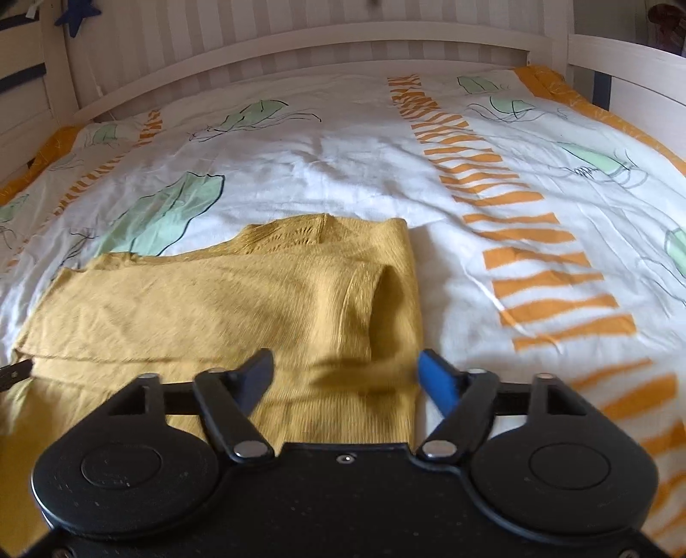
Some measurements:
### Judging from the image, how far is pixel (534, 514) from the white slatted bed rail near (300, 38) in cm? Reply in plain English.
110.5cm

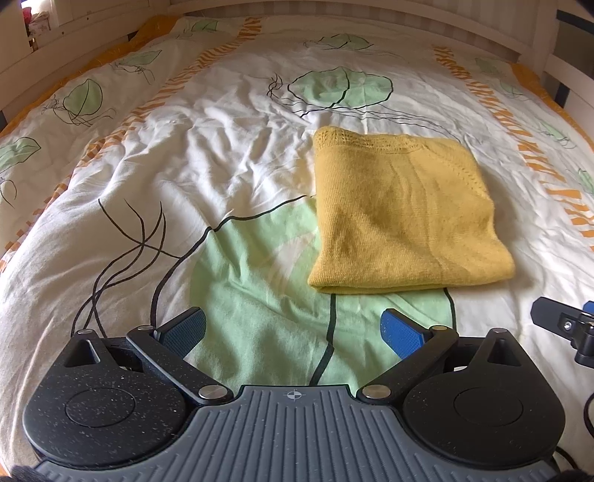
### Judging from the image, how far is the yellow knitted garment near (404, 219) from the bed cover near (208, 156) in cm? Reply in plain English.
25.7cm

